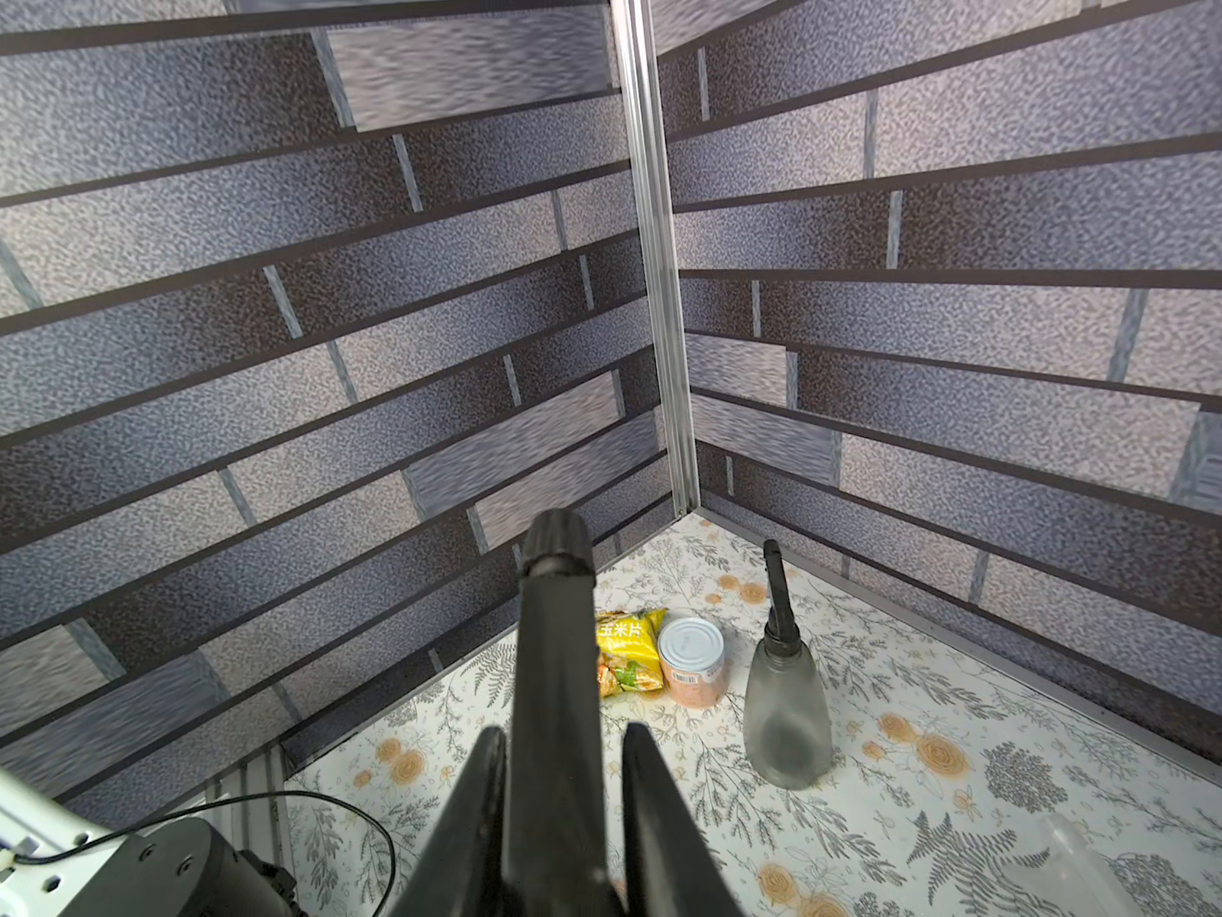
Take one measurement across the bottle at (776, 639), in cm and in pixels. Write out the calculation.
Physical size ≈ 23.1 cm
Edge pixels: (766, 541), (793, 789)
Size in pixels = √((793 − 766)² + (789 − 541)²) = 249 px
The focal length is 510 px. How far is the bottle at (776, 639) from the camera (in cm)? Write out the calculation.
Depth = focal length × physical size ÷ size in pixels = 510 × 23.1 ÷ 249 = 47.3 cm
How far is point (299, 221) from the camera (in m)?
0.53
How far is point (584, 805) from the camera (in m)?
0.07
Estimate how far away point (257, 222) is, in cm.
51.0
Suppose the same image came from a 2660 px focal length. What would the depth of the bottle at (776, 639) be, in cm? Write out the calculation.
Depth = focal length × physical size ÷ size in pixels = 2660 × 23.1 ÷ 249 = 246.8 cm
